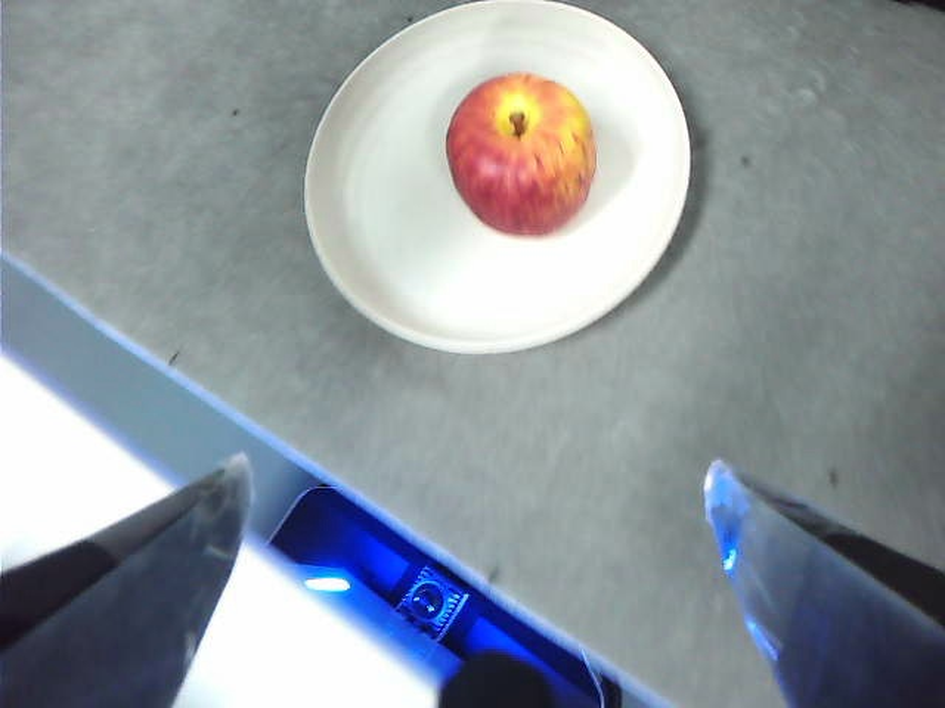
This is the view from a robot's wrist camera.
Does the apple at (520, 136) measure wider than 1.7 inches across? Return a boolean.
true
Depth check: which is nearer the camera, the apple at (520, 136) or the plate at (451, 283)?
the apple
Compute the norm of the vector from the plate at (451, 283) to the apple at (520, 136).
roughly 8.9 centimeters
